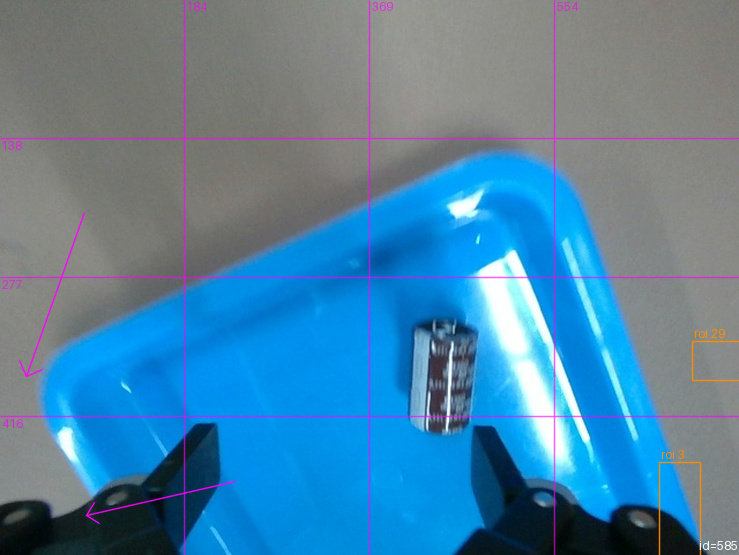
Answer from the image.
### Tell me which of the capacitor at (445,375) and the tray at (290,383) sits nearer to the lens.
The capacitor.

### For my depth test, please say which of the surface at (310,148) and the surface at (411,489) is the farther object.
The surface at (411,489).

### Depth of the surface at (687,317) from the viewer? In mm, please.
215 mm.

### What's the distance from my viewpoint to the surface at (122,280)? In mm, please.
226 mm.

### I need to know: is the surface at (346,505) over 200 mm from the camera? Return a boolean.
True

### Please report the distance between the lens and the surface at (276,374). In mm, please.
230 mm.

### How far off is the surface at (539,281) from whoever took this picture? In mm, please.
207 mm.

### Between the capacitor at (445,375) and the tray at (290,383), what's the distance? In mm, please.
83 mm.

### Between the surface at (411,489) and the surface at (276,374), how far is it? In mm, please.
97 mm.

